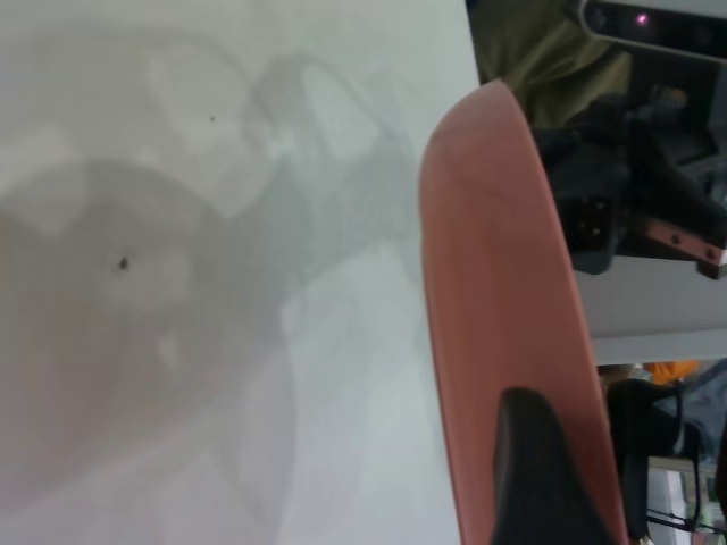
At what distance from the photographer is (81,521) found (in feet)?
0.825

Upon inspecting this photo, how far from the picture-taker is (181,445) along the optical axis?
0.296 metres

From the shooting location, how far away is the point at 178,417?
296 mm

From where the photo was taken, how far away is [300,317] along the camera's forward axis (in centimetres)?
38.0

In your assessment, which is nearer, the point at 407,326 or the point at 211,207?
the point at 211,207

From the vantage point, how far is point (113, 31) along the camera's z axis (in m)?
0.286

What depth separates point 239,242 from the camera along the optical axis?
1.119 feet

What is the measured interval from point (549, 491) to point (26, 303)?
8.12 inches

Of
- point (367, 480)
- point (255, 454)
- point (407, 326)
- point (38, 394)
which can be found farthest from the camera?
point (407, 326)

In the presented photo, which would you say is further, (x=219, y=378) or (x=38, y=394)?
(x=219, y=378)

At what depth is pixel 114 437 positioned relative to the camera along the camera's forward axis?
26.7 cm

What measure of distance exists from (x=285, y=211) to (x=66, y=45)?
0.141 meters

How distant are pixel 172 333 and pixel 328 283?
0.127m

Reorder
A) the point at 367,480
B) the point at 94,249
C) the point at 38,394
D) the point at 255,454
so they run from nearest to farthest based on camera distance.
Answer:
1. the point at 38,394
2. the point at 94,249
3. the point at 255,454
4. the point at 367,480

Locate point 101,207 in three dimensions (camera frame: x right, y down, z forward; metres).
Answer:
(-0.105, -0.029, 0.273)

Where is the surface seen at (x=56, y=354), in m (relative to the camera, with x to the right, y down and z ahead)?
(-0.112, 0.026, 0.249)

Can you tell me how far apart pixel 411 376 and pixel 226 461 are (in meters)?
0.194

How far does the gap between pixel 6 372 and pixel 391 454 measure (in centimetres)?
27.1

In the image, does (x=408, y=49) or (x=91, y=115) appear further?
(x=408, y=49)

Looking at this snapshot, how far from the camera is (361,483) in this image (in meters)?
0.418

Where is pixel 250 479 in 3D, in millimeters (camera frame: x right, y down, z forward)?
(-58, 95, 332)

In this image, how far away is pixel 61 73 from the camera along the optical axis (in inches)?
10.37

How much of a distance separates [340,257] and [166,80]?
0.152m
